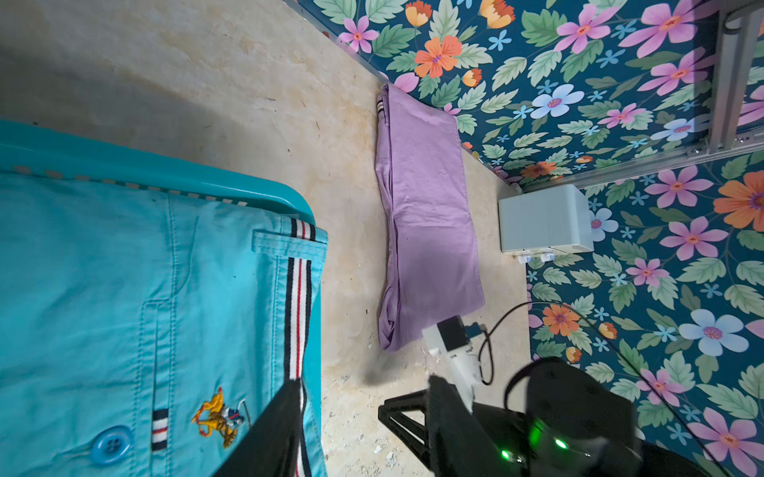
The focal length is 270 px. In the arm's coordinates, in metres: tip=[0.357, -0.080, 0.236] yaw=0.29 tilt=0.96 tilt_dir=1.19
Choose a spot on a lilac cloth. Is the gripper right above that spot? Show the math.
Lilac cloth: pixel (433, 289)
Spot straight below the gripper: (263, 352)
Gap right in the image ≈ 0.322 m
Gap up in the image ≈ 0.053 m
Image right, in the arm's axes = (cos(yaw), sin(yaw)) = (cos(0.29), sin(0.29)) = (0.958, 0.286)
Image up, in the arm's axes = (-sin(yaw), cos(yaw)) = (-0.286, 0.958)
Move = gap right * image right + gap up * image up = 0.322 * (0.958, 0.286) + 0.053 * (-0.286, 0.958) = (0.293, 0.143) m
Goal = tip + move = (0.357, -0.080) + (0.293, 0.143) = (0.650, 0.063) m
Distance to move = sqrt(0.293^2 + 0.143^2) = 0.326 m
Lined up (within 0.02 m)? 0.326 >= 0.02, so no
